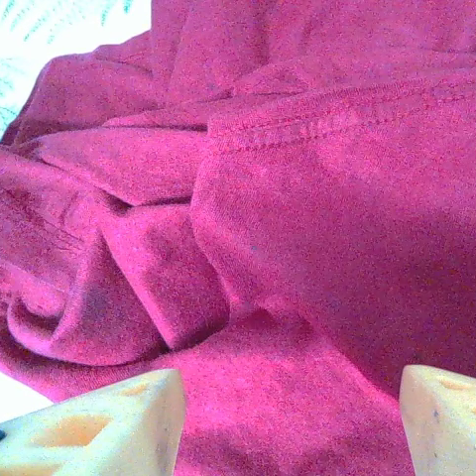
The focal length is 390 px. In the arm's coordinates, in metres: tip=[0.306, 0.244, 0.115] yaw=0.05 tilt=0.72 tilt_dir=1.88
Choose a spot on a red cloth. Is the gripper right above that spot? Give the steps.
Red cloth: at (286, 202)
Spot straight below the gripper: (328, 366)
Gap right in the picture ≈ -0.008 m
Gap up in the picture ≈ 0.058 m
Picture right, in the arm's axes = (cos(yaw), sin(yaw)) = (cos(0.05), sin(0.05)) = (0.999, 0.050)
Picture up, in the arm's axes = (-sin(yaw), cos(yaw)) = (-0.050, 0.999)
Move = gap right × picture right + gap up × picture up = -0.008 × (0.999, 0.050) + 0.058 × (-0.050, 0.999) = (-0.011, 0.058) m
Goal = tip + move = (0.306, 0.244) + (-0.011, 0.058) = (0.295, 0.302) m
Distance to move = √((-0.011)² + 0.058²) = 0.059 m
Lined up (within 0.02 m)? 0.059 ≥ 0.02, so no
